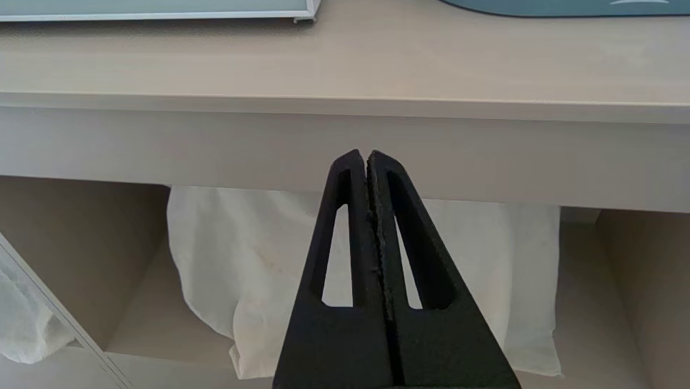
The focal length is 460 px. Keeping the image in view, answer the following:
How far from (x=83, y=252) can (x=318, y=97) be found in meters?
0.522

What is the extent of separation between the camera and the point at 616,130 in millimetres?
312

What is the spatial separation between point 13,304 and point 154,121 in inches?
23.69

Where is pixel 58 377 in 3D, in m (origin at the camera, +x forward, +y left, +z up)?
(0.824, 0.531, -0.338)

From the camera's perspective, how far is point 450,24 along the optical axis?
38.0 centimetres

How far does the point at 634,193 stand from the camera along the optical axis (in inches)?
13.90

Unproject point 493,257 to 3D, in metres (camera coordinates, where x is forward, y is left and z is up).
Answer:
(0.546, -0.172, -0.074)

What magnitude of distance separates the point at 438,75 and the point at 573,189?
0.137m

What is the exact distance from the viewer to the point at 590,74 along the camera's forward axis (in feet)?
1.052

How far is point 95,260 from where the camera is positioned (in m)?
0.682

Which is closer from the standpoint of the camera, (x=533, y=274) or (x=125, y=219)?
(x=533, y=274)

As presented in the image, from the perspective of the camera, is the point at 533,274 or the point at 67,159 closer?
the point at 67,159

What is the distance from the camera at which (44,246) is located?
1.903ft

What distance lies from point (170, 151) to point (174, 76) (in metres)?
0.062

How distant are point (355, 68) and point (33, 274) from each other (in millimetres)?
506

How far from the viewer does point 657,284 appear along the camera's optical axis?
65.3 centimetres

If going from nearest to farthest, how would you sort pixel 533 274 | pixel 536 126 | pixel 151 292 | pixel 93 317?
pixel 536 126 → pixel 533 274 → pixel 93 317 → pixel 151 292

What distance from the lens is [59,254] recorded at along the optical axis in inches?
23.89

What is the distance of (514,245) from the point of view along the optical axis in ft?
1.785

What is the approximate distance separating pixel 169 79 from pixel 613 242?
0.743m

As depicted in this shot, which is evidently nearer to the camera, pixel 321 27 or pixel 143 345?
pixel 321 27

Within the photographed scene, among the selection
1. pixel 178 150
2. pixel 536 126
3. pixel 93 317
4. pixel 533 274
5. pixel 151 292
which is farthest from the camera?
pixel 151 292

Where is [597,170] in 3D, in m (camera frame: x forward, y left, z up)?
(0.339, -0.182, 0.017)
